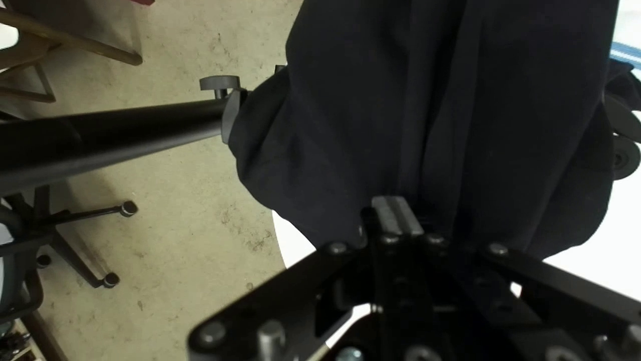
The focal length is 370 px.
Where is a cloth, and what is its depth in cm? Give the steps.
Location: (383, 133)
Edge pixels: (236, 120), (609, 129)
Span in pixels = sqrt((609 - 236)^2 + (129 - 120)^2) = 373 px
Actual span: about 20.7 cm
Distance from the camera = focal length * actual span / span in pixels = 370 * 20.7 / 373 = 20.5 cm
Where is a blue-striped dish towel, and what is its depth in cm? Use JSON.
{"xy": [626, 44], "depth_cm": 34.3}
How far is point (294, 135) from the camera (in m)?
0.236
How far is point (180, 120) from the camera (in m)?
0.231
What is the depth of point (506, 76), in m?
0.162
